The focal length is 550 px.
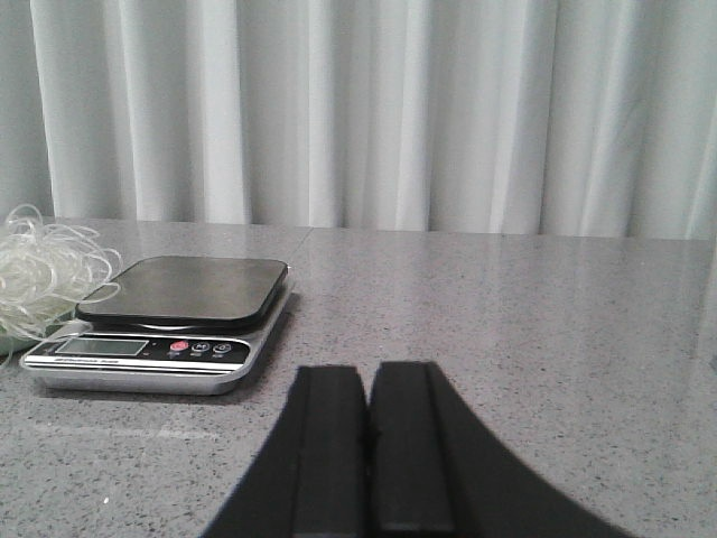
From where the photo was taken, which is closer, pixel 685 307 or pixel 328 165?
pixel 685 307

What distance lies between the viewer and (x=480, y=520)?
0.065m

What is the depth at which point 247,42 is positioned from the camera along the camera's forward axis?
769 mm

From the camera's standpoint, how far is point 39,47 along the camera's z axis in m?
0.775

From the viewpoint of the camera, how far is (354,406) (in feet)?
0.304

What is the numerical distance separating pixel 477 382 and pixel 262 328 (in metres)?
0.156

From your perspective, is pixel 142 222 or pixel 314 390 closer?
pixel 314 390

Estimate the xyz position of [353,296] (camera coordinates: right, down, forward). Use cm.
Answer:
(-0.1, 3.9, 53.4)

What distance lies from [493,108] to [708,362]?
1.482 feet

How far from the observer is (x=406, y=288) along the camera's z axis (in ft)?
1.834

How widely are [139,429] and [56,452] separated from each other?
0.138ft

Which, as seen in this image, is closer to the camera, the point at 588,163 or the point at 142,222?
the point at 588,163

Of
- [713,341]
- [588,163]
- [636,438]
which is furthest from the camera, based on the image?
[588,163]

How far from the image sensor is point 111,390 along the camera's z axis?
0.352 m

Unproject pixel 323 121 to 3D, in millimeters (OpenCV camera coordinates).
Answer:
(-45, -189, 775)

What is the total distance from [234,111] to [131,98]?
0.477ft

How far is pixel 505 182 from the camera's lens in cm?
77.3

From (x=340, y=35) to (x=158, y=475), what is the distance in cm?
62.6

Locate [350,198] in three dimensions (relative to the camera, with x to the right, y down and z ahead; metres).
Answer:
(-0.007, -0.085, 0.817)

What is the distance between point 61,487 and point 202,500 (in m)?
0.072

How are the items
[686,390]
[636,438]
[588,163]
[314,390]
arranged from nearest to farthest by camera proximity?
[314,390] → [636,438] → [686,390] → [588,163]

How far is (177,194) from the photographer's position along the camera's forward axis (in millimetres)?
846

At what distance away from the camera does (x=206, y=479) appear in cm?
27.9
